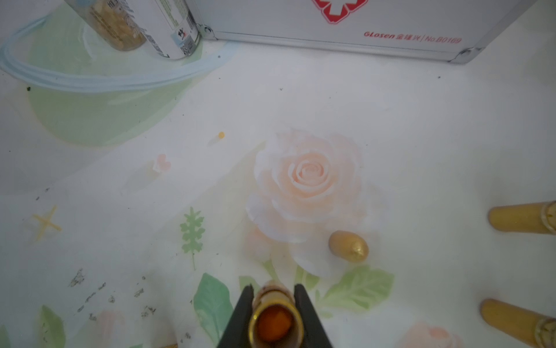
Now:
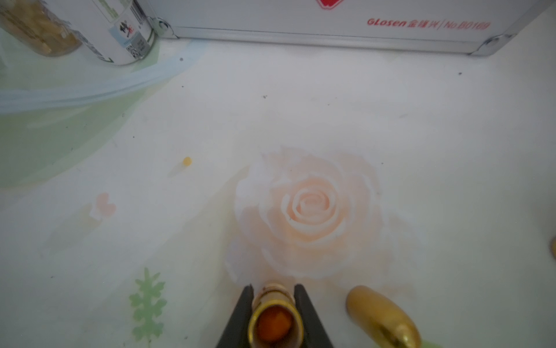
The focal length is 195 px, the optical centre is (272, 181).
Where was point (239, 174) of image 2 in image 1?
[258, 146]
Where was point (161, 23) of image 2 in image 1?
[206, 29]
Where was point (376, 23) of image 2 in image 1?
[371, 35]
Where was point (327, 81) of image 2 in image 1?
[330, 79]
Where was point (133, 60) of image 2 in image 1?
[183, 56]
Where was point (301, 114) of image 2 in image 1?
[308, 104]
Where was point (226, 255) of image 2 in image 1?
[246, 202]
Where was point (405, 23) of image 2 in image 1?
[394, 36]
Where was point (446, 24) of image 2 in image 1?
[427, 38]
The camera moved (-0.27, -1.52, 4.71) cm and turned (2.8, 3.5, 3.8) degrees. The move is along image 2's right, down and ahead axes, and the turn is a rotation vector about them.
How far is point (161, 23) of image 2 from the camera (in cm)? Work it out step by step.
Same point in image 1: (206, 29)
Lens distortion: small, but non-square pixels can throw off triangulation
Depth ≈ 14.4 cm
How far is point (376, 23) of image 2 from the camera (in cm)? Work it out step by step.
Same point in image 1: (371, 35)
Lens distortion: small, but non-square pixels can throw off triangulation
Depth ≈ 12.8 cm
